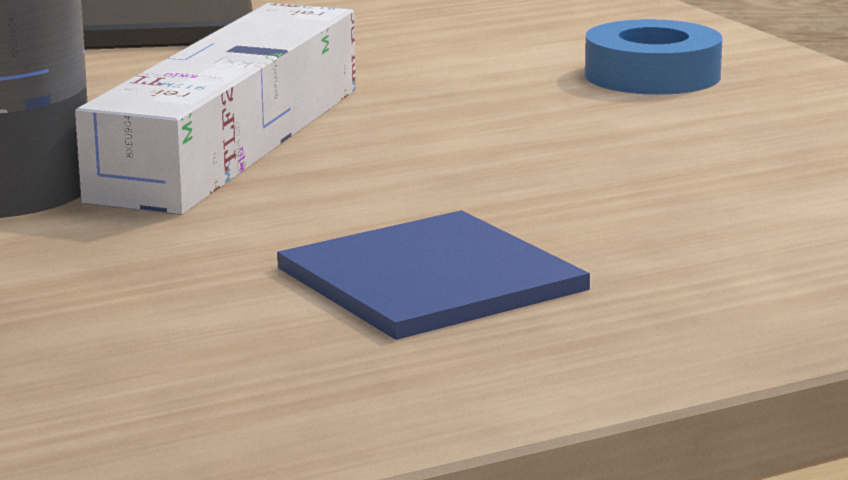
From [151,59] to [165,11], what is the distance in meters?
0.048

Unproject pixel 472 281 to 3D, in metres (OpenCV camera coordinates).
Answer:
(0.016, 0.014, 0.660)

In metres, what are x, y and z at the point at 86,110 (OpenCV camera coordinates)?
(-0.125, -0.048, 0.740)

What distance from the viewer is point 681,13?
1029 millimetres

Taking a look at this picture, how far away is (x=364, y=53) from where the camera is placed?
95.9cm

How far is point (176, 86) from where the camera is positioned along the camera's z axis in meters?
0.768

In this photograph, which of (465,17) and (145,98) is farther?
(465,17)

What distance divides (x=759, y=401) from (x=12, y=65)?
0.302 meters

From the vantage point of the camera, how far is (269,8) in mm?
886

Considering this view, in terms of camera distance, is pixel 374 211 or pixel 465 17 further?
pixel 465 17

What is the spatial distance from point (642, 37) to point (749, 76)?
2.07 inches

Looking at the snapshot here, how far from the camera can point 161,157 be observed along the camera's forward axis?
736 millimetres

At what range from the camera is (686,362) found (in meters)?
0.612

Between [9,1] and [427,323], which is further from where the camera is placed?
[9,1]

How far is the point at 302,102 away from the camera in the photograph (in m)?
0.839

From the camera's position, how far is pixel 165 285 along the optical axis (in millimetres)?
675

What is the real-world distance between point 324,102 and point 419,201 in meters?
0.123

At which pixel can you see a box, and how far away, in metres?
[214,108], 0.757 metres
